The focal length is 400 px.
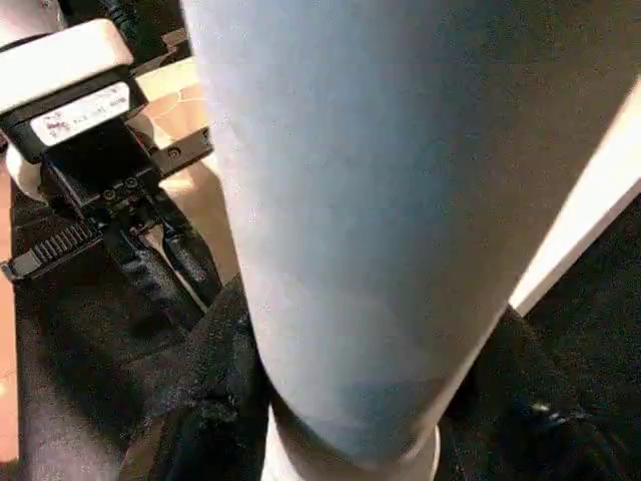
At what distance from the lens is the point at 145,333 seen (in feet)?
0.828

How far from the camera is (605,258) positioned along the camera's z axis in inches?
10.45

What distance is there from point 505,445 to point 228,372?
52 mm

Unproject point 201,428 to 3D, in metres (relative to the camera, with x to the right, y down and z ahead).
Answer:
(-0.020, 0.030, 0.065)

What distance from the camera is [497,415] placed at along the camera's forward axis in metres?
0.073

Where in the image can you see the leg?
(351, 200)

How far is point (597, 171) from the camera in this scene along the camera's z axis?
0.284m

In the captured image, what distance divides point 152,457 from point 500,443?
60mm

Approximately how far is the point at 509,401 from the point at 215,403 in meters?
0.052

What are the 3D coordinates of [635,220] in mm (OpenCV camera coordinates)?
(228, -20, 283)

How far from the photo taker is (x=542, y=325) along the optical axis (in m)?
0.234

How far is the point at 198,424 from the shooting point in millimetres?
65

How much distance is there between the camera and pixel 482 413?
76 millimetres

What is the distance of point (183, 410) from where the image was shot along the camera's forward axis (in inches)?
2.60
